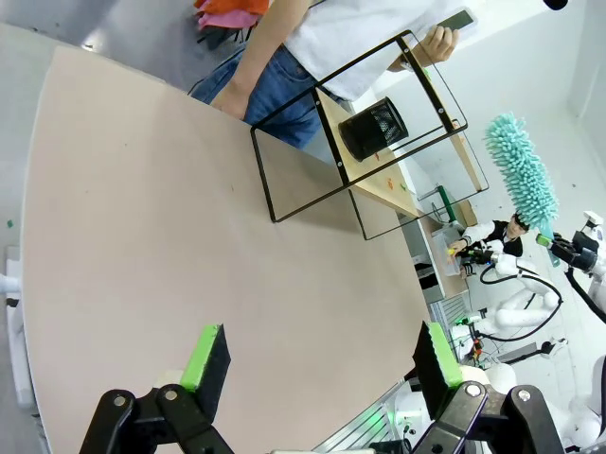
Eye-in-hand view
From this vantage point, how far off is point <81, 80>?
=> Roughly 36.4 centimetres from the viewpoint.
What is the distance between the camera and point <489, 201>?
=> 375.6 centimetres.
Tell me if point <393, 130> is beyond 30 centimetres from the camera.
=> yes
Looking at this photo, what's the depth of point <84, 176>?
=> 33.4 centimetres.
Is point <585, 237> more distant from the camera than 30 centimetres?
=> yes
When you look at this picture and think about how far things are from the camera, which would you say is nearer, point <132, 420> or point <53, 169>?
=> It's point <132, 420>.
